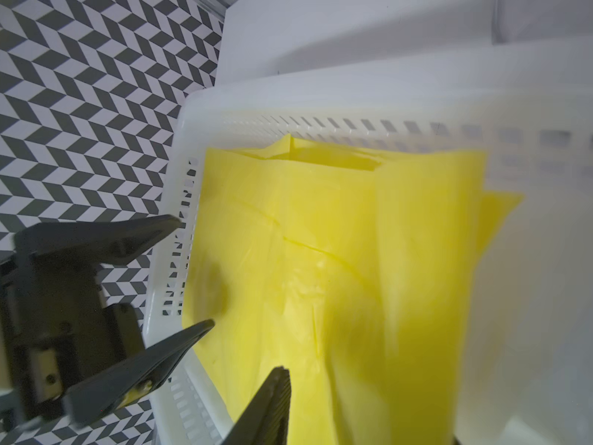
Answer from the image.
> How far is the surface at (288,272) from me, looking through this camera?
132 mm
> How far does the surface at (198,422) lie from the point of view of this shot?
213 mm
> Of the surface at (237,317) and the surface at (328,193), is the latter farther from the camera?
No
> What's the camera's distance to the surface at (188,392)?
234 mm
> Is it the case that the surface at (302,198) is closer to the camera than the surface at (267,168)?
Yes
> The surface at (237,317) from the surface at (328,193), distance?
109 mm
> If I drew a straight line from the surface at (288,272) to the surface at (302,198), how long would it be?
37 mm
